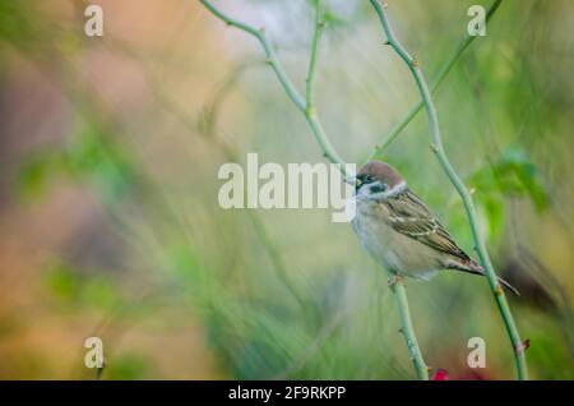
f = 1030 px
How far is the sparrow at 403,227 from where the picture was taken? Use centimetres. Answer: 68.8 cm
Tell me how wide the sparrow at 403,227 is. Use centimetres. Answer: 4.9 cm
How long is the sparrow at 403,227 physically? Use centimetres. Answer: 13.2 cm
